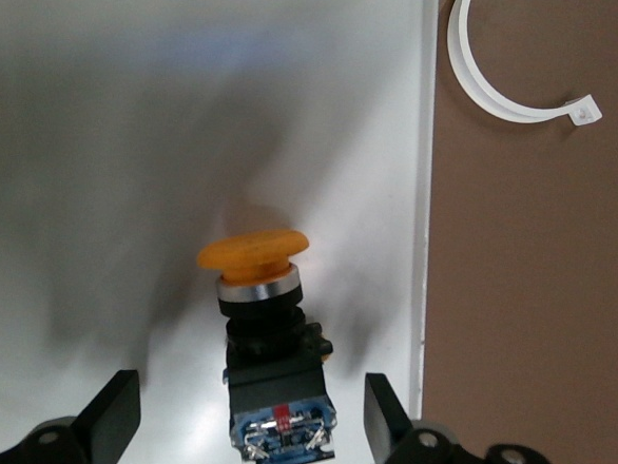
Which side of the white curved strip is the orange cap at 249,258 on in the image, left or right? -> Left
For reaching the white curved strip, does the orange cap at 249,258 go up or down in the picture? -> Up
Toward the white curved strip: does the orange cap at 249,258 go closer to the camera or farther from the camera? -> Farther
